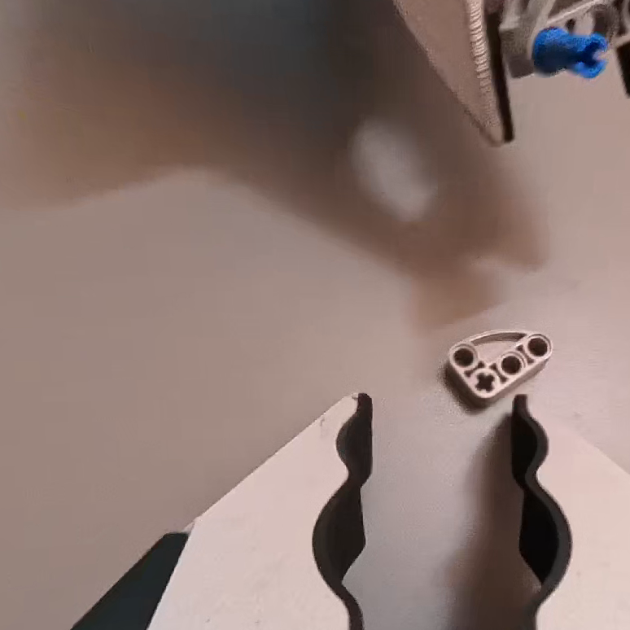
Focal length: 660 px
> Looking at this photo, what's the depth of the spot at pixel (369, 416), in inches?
Around 5.3 in.
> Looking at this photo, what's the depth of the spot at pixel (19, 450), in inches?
Around 6.3 in.
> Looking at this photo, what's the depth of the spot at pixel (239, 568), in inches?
Around 3.4 in.
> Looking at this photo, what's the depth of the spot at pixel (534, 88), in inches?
Around 7.5 in.
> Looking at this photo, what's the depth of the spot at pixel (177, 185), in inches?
Around 7.4 in.
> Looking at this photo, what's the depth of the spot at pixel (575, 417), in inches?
Around 5.9 in.
